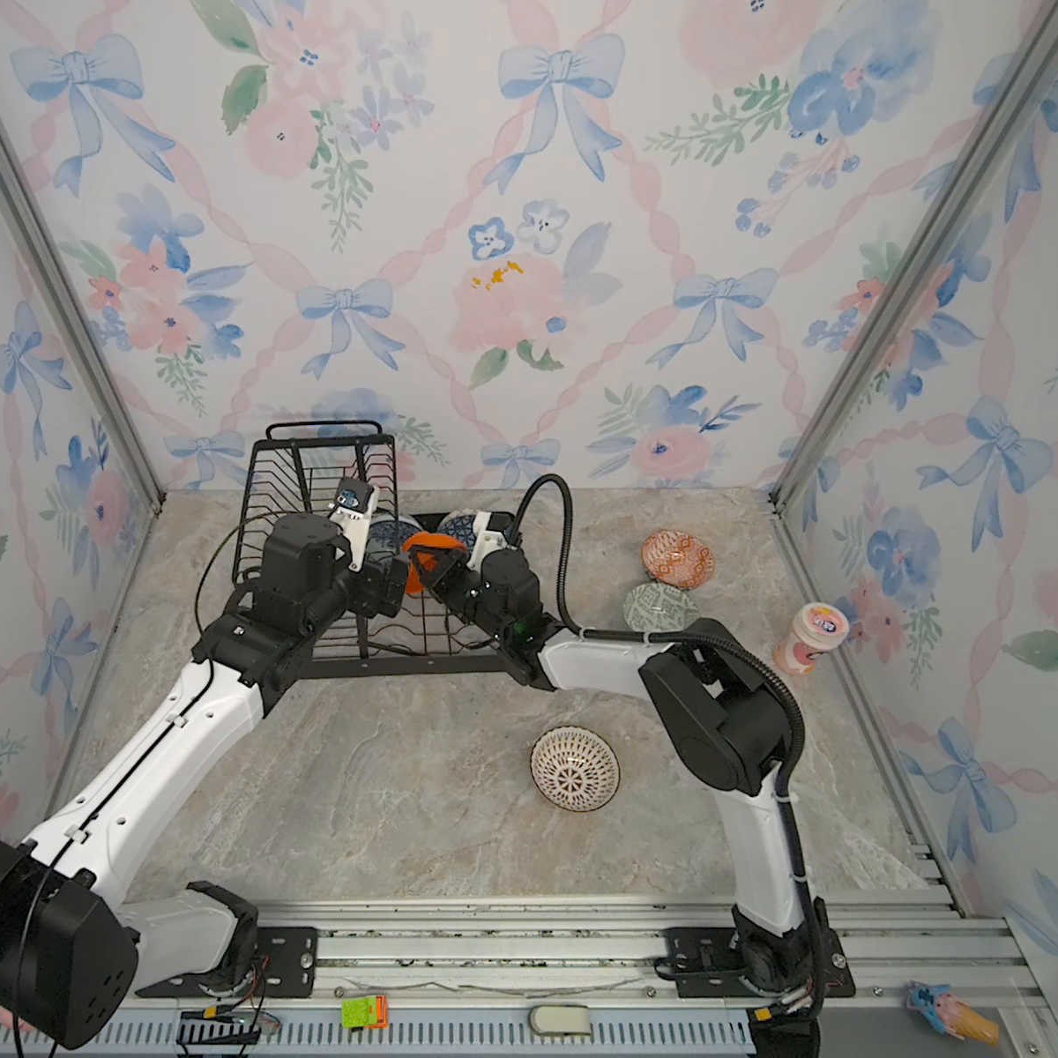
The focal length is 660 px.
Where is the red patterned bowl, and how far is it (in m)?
(677, 558), 1.114 m
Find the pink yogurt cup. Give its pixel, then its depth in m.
(816, 627), 0.918 m
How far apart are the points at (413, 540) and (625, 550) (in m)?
0.411
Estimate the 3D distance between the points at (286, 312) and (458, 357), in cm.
27.1
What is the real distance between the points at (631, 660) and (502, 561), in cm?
21.7
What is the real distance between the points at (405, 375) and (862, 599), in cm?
81.2
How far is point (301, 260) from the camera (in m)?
0.931
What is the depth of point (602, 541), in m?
1.163
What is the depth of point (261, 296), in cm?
96.5
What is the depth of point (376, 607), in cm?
70.5
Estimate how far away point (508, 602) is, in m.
0.770
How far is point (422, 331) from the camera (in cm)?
101.4
